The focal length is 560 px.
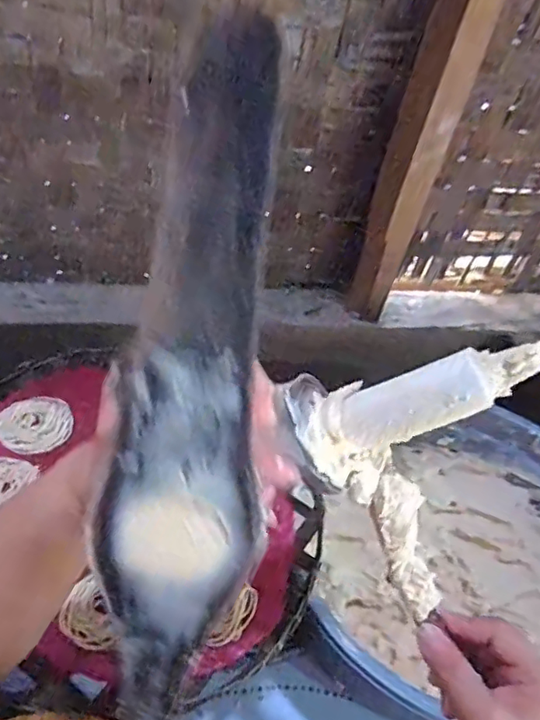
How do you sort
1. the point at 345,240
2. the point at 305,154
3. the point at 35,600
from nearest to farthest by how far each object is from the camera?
the point at 35,600
the point at 305,154
the point at 345,240

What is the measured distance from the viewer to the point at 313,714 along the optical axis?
2.042ft

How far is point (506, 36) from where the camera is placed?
2.584ft

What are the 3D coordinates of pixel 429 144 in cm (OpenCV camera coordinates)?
(19.4, -26.4, 76.0)

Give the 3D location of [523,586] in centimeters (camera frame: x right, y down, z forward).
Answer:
(29.7, 27.2, 67.6)

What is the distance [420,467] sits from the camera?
791mm

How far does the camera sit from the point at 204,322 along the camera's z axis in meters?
0.165

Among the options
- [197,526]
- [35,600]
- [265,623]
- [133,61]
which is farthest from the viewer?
[133,61]

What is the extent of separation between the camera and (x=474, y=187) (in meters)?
0.959

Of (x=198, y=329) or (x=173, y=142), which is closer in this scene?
(x=198, y=329)

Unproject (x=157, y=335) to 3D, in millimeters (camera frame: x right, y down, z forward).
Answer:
(-34, -6, 165)

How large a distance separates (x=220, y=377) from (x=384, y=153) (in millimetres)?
771

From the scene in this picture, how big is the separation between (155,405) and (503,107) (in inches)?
33.60

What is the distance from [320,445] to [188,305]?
16.0cm

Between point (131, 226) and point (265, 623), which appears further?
point (131, 226)

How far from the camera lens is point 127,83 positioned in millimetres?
732

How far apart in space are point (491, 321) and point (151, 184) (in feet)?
2.010

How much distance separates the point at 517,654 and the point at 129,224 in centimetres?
75.4

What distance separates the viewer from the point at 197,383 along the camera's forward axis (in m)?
0.173

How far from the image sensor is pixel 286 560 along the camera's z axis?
512 mm

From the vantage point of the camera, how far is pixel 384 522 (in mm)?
328

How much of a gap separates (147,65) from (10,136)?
0.204 meters

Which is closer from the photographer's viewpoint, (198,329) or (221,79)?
(198,329)
